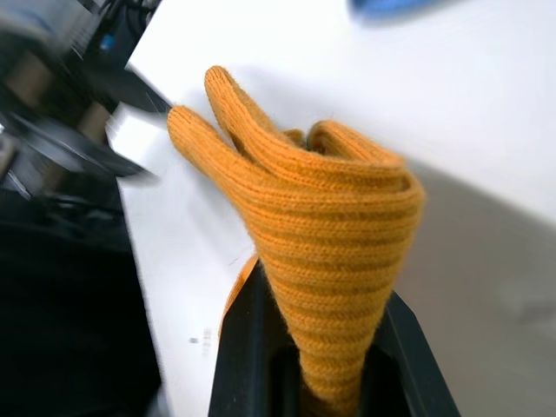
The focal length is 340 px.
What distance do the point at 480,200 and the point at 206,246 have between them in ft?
0.517

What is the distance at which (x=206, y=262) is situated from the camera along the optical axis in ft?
0.697

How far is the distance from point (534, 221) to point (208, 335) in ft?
0.530

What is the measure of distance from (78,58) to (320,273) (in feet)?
0.579

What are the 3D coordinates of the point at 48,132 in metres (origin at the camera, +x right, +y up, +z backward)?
(-0.113, 0.037, -0.166)

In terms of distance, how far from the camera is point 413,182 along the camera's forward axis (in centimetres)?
5.9

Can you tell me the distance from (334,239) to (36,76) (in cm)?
18.3

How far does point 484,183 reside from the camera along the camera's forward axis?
115mm

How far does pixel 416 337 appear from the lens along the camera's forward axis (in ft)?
0.213

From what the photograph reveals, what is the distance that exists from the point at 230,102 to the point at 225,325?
47 mm

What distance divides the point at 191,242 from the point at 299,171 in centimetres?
18.9

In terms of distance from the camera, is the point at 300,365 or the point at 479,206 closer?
the point at 300,365

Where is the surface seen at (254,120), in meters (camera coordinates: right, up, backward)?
(-0.005, 0.017, -0.068)

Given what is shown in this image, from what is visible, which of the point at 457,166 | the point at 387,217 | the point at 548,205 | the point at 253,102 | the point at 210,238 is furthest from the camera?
the point at 210,238

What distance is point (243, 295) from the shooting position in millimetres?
70

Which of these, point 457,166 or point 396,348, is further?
point 457,166

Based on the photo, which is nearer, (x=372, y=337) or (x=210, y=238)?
(x=372, y=337)

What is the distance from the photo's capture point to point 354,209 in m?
0.051

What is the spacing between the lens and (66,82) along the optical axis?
166mm

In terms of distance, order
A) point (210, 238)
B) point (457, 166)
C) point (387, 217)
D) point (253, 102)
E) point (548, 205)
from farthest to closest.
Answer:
point (210, 238), point (457, 166), point (548, 205), point (253, 102), point (387, 217)

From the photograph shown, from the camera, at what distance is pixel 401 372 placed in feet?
0.188

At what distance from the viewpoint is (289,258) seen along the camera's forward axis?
0.178 feet

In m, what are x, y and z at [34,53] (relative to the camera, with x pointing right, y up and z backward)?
(-0.118, 0.074, -0.162)
